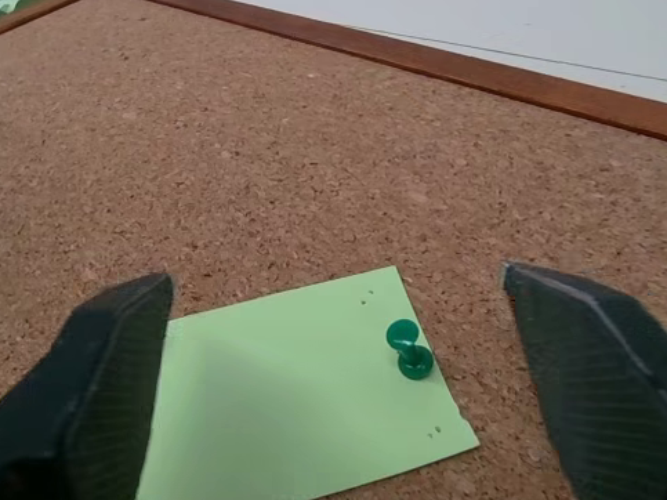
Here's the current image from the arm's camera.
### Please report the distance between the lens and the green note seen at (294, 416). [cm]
11.4 centimeters.

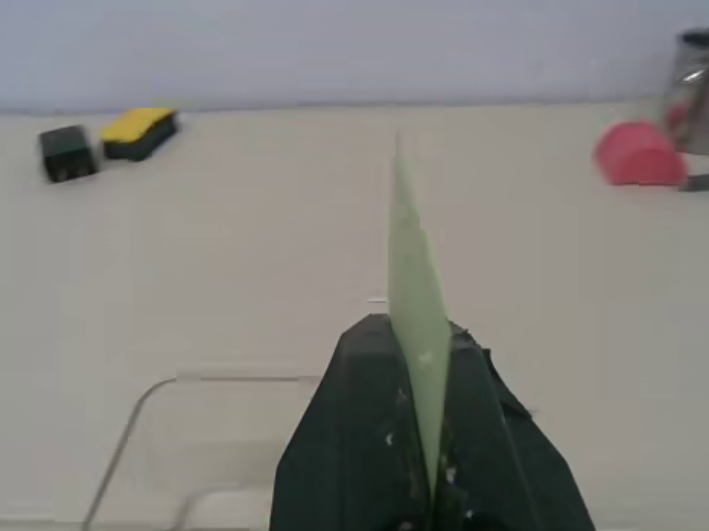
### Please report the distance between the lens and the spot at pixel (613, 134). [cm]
45.7 centimeters.

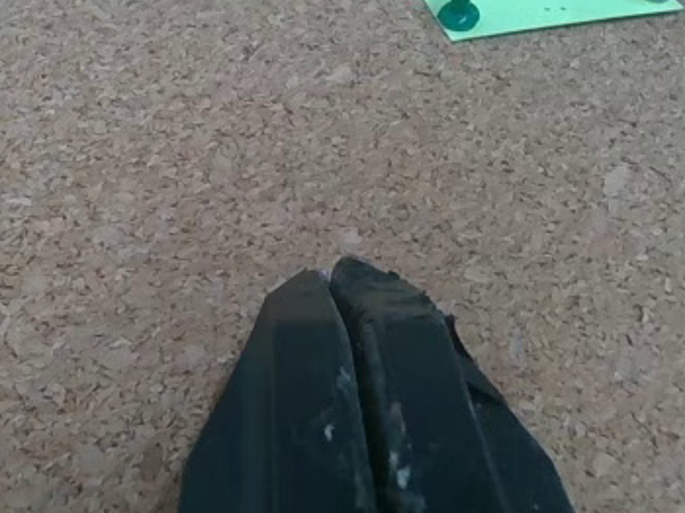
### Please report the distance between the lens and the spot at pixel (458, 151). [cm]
12.7 centimeters.

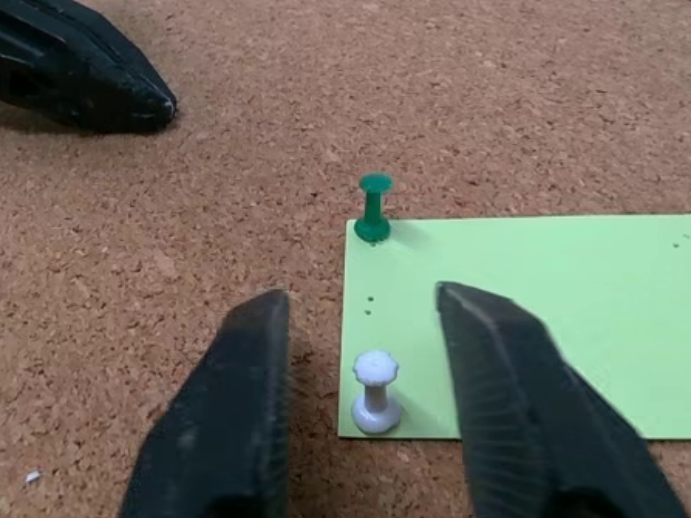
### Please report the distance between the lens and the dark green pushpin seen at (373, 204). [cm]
12.5 centimeters.

